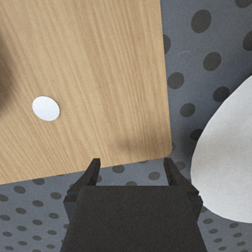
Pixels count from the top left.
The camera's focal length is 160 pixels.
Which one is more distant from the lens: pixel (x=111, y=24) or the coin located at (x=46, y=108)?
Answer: coin located at (x=46, y=108)
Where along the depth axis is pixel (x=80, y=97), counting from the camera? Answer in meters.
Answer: 0.152
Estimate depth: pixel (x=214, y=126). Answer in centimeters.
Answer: 14.5
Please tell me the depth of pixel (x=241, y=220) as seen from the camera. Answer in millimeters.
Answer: 208
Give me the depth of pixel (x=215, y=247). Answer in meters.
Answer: 0.288
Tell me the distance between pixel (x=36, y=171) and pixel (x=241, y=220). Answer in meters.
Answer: 0.266
